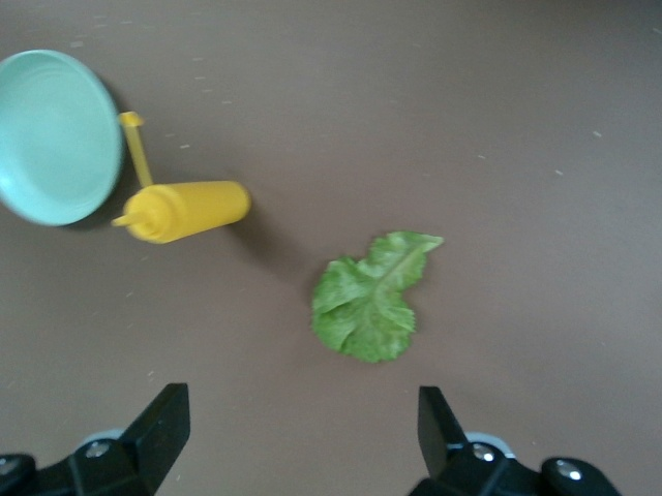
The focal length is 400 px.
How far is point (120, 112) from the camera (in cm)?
46.6
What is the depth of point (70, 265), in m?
0.519
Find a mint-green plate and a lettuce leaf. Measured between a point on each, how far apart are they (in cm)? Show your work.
Mint-green plate: at (60, 136), depth ≈ 48.5 cm
Lettuce leaf: at (364, 320), depth ≈ 43.2 cm
Offset across the image ≈ 42.6 cm
Depth offset = 48.5 - 43.2 = 5.3 cm
Straight-line distance = √(offset across the image² + depth offset²) = √(42.6² + 5.3²) = 42.9 cm
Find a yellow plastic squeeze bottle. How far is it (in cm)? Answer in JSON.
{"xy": [163, 212], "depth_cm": 30.5}
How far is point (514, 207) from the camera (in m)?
0.390
